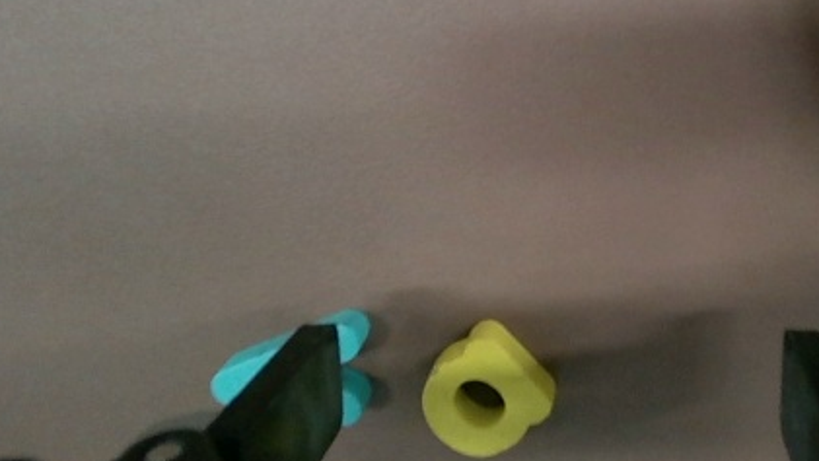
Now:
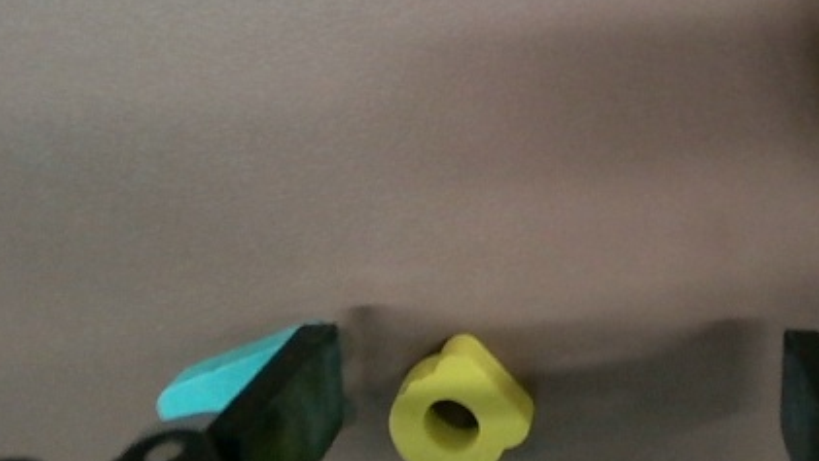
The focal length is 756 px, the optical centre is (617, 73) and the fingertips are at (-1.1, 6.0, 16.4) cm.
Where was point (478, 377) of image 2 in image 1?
[503, 360]
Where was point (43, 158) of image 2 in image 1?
[103, 163]
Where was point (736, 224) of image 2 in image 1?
[742, 213]
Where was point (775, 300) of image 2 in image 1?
[780, 284]
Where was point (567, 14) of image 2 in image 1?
[579, 20]
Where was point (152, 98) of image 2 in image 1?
[199, 105]
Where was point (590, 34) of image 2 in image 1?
[601, 38]
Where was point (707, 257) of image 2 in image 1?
[716, 244]
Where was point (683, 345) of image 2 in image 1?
[696, 326]
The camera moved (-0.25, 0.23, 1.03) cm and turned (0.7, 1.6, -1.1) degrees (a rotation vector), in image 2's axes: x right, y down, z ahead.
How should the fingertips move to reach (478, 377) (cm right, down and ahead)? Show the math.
Same point in image 1: (503, 360)
Lens distortion: small
Corrected for the turn = (503, 360) rotated by (-0.7, -1.6, 1.1) degrees = (475, 370)
Disparity in y = 370 − 377 = -7 px, too small to triangulate
Depth by eye ≈ 14.7 cm
Right of the camera = (x − centre x) × depth ÷ focal length = (478 − 617) × 14.7 ÷ 756 = -2.7 cm
Down from the camera = (y − centre y) × depth ÷ focal length = (377 − 73) × 14.7 ÷ 756 = 5.9 cm
Offset = (right, down, depth) − fingertips = (-2.7, 5.9, 14.7) − (-1.1, 6.0, 16.4) = (-1.6, -0.1, -1.7) cm
Between the fingers? yes
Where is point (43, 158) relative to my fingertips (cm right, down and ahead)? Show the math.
Same point in image 1: (103, 163)
Lens distortion: small
Corrected for the turn = (103, 163) rotated by (-0.7, -1.6, 1.1) degrees = (69, 164)
Disparity in x = 69 − 43 = 26 px
Pixels from centre = 69 − 617 = -548 px
Depth = (focal length × move right − pixels from centre × move ahead) ÷ disparity = (756 × (-0.25) − (-548) × 1.03) ÷ 26 = (-189 − (-564.44)) ÷ 26 = 375.44 ÷ 26 = 14.4 cm
Right of the camera ≈ -11.1 cm
Down from the camera ≈ 1.7 cm
Offset = (right, down, depth) − fingertips = (-11.1, 1.7, 14.4) − (-1.1, 6.0, 16.4) = (-10.0, -4.3, -2.0) cm
Between the fingers? no
